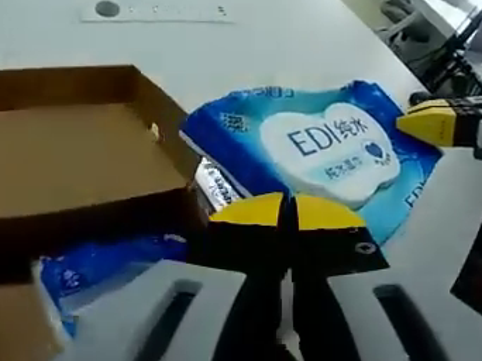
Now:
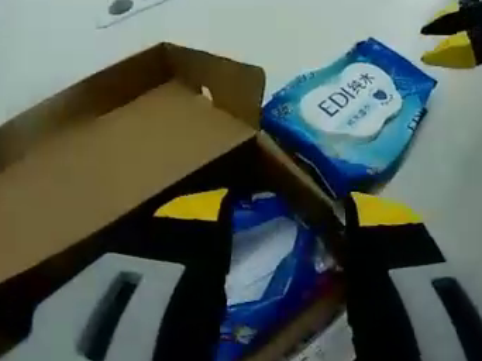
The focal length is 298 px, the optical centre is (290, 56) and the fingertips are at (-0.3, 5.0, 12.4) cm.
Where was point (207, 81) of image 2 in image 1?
[159, 120]
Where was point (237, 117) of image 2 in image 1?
[174, 166]
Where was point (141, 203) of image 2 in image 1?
[59, 211]
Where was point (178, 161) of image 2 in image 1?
[108, 185]
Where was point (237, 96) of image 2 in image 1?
[180, 147]
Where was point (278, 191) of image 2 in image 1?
[189, 239]
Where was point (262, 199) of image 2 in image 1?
[173, 240]
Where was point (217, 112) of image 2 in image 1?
[159, 153]
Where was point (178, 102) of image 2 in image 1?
[127, 127]
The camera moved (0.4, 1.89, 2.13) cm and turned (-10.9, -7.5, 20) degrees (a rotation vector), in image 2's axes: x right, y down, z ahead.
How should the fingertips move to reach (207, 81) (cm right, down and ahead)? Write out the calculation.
Match in image 1: (159, 120)
Lens distortion: too large to triangulate
Depth by eye ≈ 22.7 cm
Right of the camera ≈ -6.5 cm
Down from the camera ≈ 2.0 cm
Offset = (right, down, depth) − fingertips = (-6.5, 2.0, 22.7) − (-0.3, 5.0, 12.4) = (-6.2, -3.0, 10.3) cm
Is that point where the fingertips would close? no
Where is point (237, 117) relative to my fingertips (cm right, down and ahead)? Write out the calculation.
Match in image 1: (174, 166)
Lens distortion: too large to triangulate
Depth by eye ≈ 19.6 cm
Right of the camera ≈ -3.6 cm
Down from the camera ≈ 4.2 cm
Offset = (right, down, depth) − fingertips = (-3.6, 4.2, 19.6) − (-0.3, 5.0, 12.4) = (-3.3, -0.8, 7.2) cm
Is that point where the fingertips would close? no
